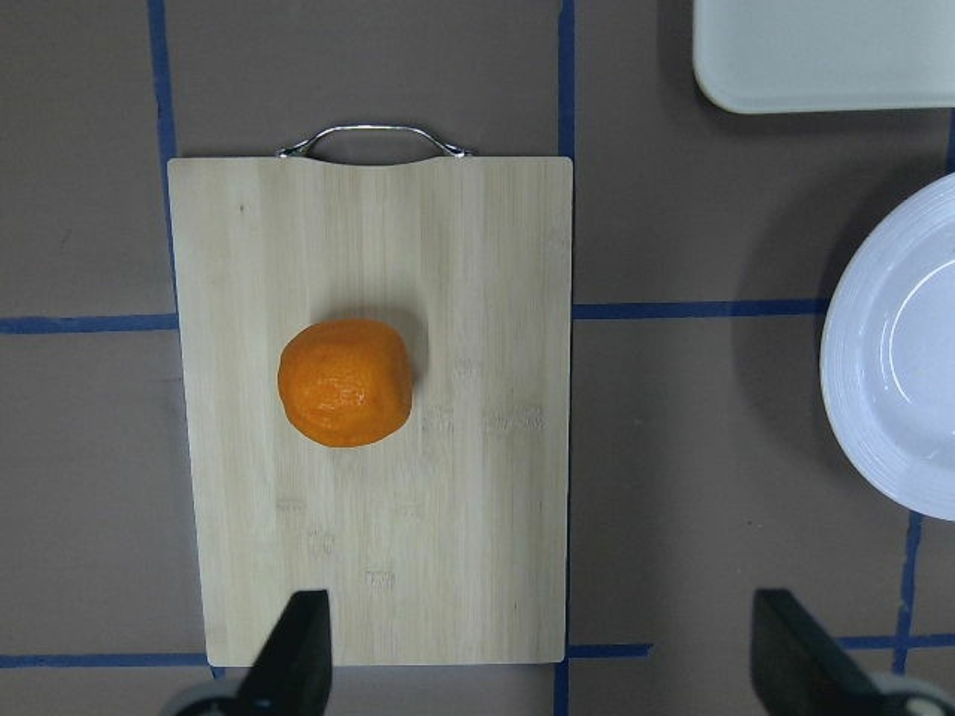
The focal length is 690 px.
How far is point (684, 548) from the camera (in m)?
0.466
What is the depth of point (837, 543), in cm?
46.7
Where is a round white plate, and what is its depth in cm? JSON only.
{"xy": [887, 364], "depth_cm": 43.4}
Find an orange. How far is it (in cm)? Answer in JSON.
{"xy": [343, 369], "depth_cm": 36.3}
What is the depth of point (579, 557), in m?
0.466
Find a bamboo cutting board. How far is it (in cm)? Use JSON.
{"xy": [429, 530], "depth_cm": 45.0}
